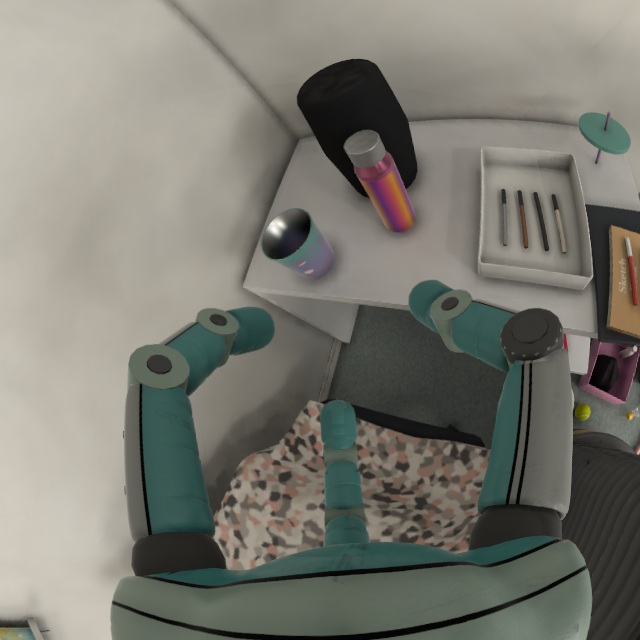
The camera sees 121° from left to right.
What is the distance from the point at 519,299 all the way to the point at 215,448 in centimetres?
86.1

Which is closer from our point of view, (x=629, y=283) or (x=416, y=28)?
(x=629, y=283)

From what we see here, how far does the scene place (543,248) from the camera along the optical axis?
45.8cm

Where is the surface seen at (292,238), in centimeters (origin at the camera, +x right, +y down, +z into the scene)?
(-6.3, -18.8, 67.7)

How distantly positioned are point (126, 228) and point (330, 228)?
0.469 metres

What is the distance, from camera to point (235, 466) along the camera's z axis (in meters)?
0.885

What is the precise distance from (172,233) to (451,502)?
892 mm

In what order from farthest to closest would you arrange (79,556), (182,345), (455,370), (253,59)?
(455,370) > (253,59) > (79,556) > (182,345)

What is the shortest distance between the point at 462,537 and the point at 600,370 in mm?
844

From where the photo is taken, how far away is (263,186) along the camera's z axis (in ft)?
2.721

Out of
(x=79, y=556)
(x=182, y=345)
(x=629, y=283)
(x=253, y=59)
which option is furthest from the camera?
(x=253, y=59)

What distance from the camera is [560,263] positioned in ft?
1.427

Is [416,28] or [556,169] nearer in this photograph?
[416,28]

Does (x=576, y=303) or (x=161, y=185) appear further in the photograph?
(x=161, y=185)

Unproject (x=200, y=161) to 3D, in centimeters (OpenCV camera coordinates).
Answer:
(-29.2, -38.7, 62.8)

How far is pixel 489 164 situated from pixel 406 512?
2.641 ft

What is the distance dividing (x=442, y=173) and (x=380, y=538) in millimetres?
822

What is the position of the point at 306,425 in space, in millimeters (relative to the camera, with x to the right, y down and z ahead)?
(-39, 302, 827)

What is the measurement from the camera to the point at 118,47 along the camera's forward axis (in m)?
0.348

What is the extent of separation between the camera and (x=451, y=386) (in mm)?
1100

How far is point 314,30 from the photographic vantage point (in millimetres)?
477

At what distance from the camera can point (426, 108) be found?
638 mm

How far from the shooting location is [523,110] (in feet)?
1.671
